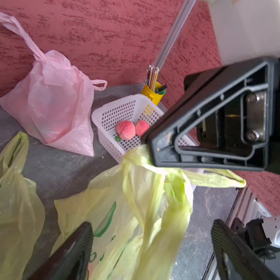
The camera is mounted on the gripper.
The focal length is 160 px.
Do we move right or left to line up with the knotted pink bag at (54, 101)? Answer: Left
Ignoring left-right and up-down, how far ahead of the fingers along the gripper's pointing direction is the knotted pink bag at (54, 101), in inches? Answer: 12.7 in
